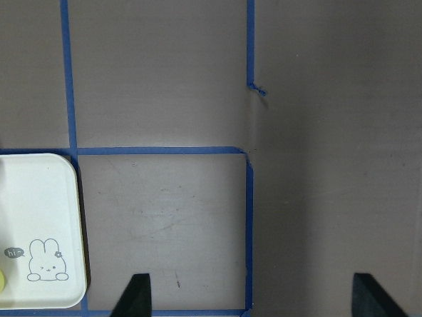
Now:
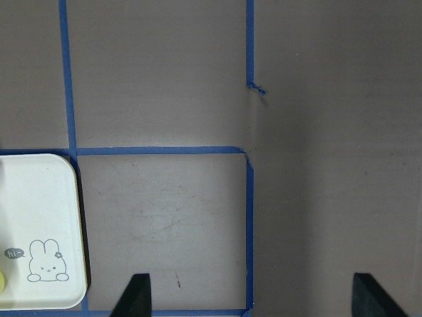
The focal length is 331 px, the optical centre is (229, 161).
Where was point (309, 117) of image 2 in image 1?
[308, 118]
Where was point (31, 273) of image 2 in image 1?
[30, 272]
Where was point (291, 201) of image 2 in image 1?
[291, 202]
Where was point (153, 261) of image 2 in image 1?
[153, 261]
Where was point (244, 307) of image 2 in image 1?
[243, 307]
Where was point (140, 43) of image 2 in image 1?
[140, 43]
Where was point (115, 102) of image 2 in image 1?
[115, 102]
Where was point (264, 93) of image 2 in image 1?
[265, 94]
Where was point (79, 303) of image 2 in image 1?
[79, 303]
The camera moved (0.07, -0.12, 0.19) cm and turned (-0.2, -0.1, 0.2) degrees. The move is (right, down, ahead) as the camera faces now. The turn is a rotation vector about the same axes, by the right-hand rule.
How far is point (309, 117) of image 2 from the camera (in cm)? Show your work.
Match in image 1: (308, 118)
Lens distortion: small
Corrected for the turn = (308, 118) rotated by (0.2, 0.1, -0.2) degrees = (308, 117)
Parallax in x = 308 - 309 = -1 px, too small to triangulate
Estimated depth ~ 44.4 cm
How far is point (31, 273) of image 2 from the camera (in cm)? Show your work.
Match in image 1: (30, 272)
Lens distortion: small
Corrected for the turn = (30, 272) rotated by (0.2, 0.1, -0.2) degrees = (31, 271)
Parallax in y = 271 - 273 = -2 px, too small to triangulate
Estimated depth ~ 47.2 cm
